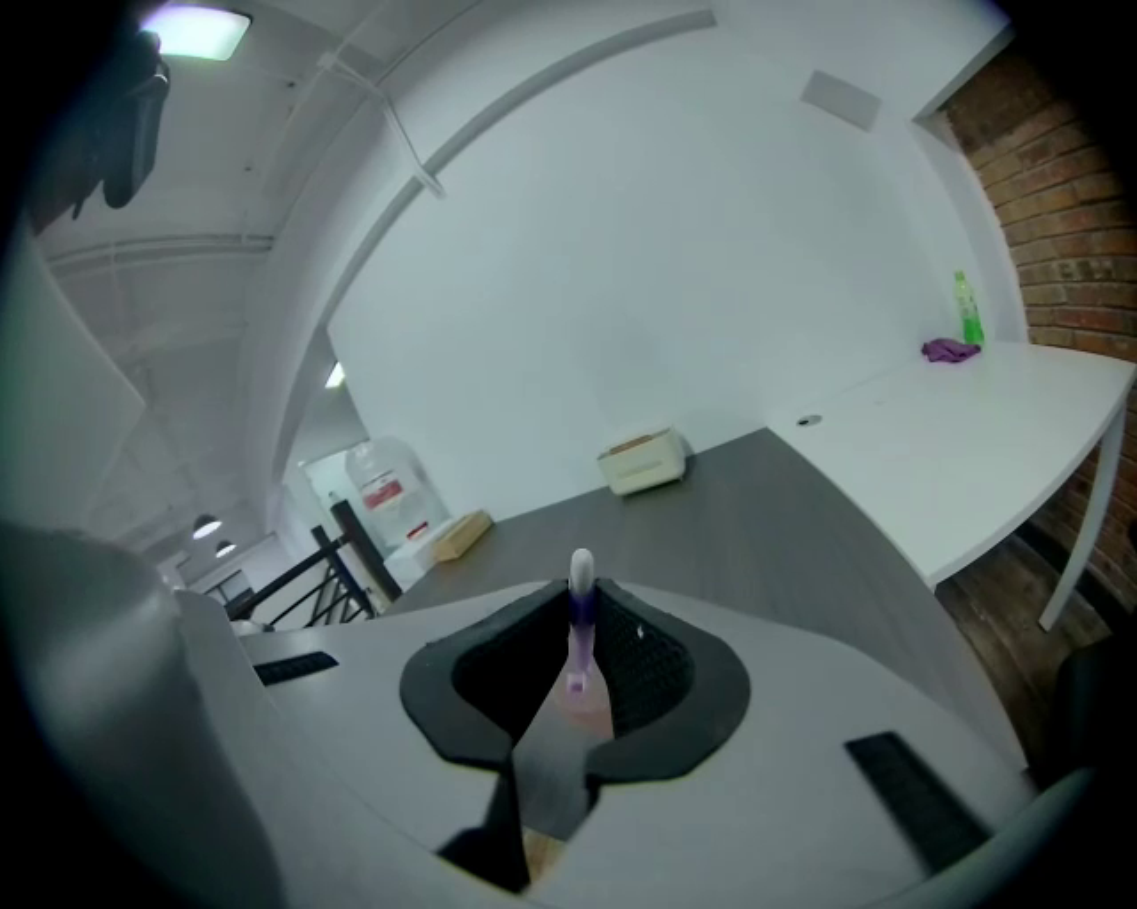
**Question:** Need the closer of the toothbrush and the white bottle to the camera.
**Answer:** the toothbrush

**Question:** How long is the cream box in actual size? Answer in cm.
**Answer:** about 19 cm

